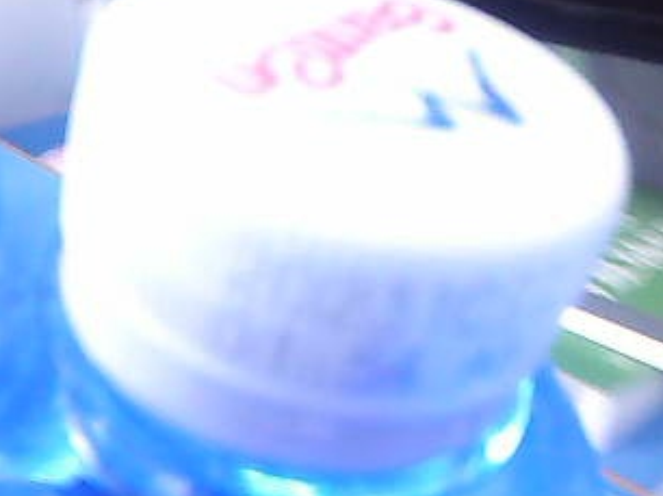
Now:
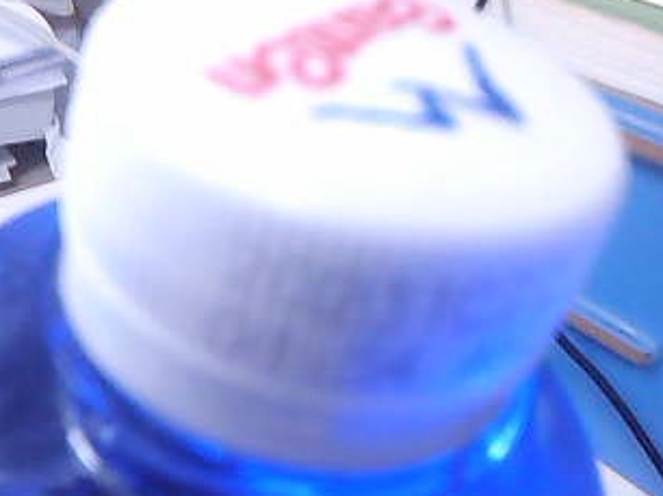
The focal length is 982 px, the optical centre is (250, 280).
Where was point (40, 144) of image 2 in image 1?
out of view
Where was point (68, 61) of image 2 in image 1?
out of view
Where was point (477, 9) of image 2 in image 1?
hidden
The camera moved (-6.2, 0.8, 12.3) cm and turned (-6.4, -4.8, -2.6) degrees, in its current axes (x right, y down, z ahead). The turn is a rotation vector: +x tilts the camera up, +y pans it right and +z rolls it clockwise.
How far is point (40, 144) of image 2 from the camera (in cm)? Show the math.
Match in image 1: out of view, so can't triangulate
Estimated depth ≈ 56.2 cm
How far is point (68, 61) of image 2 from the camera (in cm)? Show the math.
Match in image 1: out of view, so can't triangulate
Estimated depth ≈ 54.5 cm
